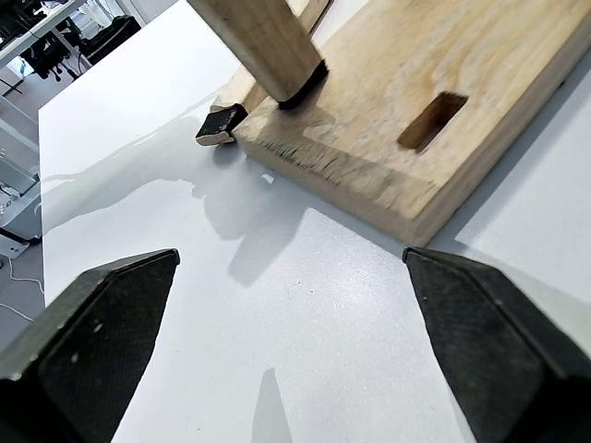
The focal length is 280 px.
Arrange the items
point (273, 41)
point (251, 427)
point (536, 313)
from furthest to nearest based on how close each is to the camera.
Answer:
1. point (273, 41)
2. point (251, 427)
3. point (536, 313)

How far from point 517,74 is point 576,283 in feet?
0.29

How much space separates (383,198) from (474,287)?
0.06 meters

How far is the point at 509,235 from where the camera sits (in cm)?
11.3

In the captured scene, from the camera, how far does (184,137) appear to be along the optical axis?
266mm

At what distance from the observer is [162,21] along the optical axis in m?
0.52

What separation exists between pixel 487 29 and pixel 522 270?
0.396ft

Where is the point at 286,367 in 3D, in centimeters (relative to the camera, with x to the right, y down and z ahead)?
(-0.3, 5.7, 12.3)

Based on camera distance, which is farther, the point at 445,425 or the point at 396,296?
the point at 396,296

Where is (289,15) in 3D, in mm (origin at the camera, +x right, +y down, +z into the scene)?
(-2, -118, 148)

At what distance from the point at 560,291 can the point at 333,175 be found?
0.10 metres

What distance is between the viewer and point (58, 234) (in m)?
0.27

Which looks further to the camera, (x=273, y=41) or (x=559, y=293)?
(x=273, y=41)

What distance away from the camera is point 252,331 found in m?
0.14

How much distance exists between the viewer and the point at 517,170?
124mm

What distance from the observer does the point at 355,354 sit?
4.51 inches

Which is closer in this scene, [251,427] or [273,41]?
[251,427]

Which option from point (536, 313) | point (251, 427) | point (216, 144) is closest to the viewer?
point (536, 313)

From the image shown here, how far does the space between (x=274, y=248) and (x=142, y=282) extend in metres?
0.09

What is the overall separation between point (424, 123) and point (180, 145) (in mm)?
213

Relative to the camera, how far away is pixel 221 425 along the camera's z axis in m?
0.12

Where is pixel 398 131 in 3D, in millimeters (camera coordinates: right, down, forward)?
(48, -49, 129)

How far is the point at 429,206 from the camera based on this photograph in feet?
0.35
